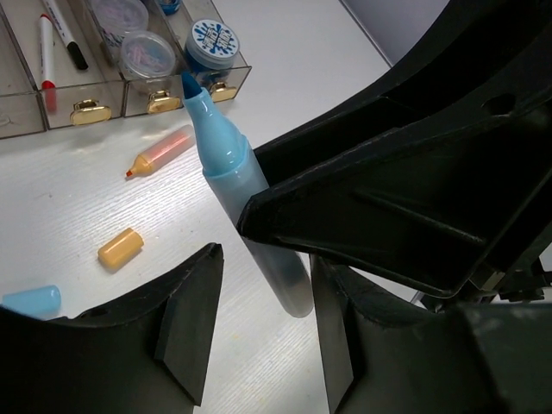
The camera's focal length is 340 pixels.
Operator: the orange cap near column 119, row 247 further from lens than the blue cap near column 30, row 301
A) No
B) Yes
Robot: B) Yes
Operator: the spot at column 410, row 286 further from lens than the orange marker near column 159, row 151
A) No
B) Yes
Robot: A) No
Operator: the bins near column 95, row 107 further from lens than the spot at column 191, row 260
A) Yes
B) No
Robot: A) Yes
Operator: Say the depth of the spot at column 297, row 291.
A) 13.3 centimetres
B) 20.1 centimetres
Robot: A) 13.3 centimetres
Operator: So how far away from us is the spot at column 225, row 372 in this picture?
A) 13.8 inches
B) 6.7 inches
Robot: A) 13.8 inches
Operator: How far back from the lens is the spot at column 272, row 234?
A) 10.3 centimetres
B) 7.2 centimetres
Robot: A) 10.3 centimetres
